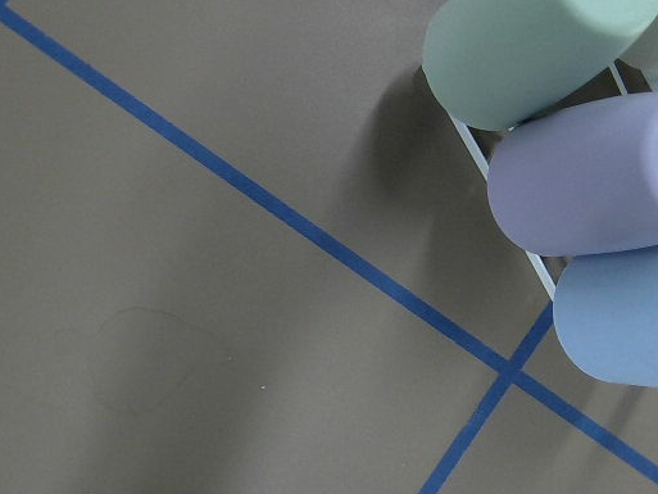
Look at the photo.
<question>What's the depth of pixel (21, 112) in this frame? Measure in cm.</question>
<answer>The depth is 37.4 centimeters.</answer>
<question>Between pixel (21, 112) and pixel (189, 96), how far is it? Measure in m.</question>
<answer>Looks like 0.104 meters.</answer>
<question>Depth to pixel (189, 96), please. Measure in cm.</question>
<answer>That's 37.8 centimeters.</answer>
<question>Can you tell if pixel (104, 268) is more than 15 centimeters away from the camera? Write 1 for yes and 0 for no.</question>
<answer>1</answer>
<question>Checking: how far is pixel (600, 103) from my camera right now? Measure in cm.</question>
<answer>That's 26.6 centimeters.</answer>
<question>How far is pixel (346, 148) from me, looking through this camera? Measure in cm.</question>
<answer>It's 37.9 centimeters away.</answer>
